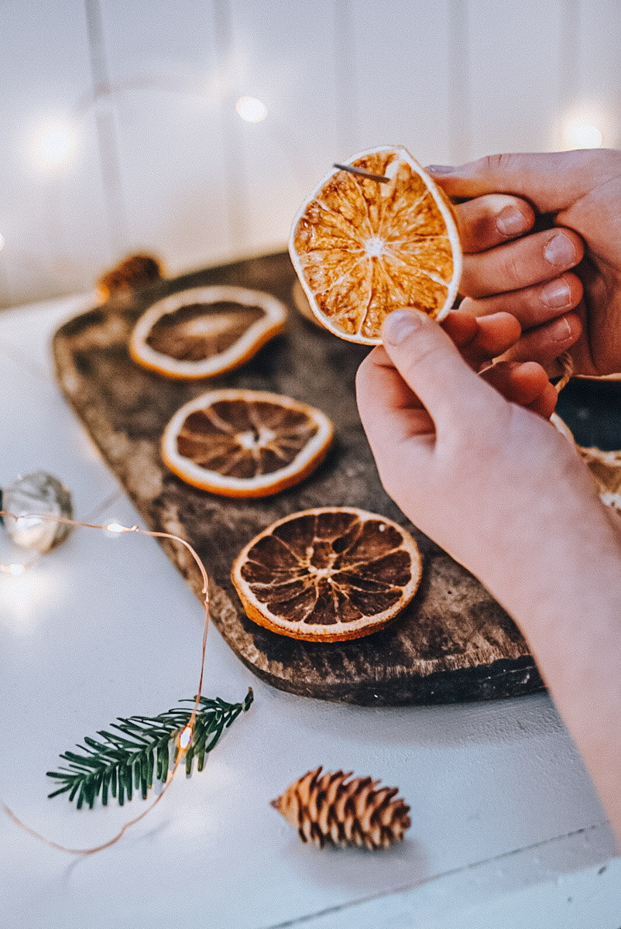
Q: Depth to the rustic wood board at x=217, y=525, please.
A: Roughly 56 cm.
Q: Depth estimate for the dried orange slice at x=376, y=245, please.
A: Roughly 47 cm.
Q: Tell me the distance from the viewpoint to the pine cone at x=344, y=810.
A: Roughly 42 cm.
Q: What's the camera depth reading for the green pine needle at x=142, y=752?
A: Roughly 46 cm.
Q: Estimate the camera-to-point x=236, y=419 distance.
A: Roughly 61 cm.
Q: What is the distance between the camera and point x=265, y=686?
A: Roughly 49 cm.
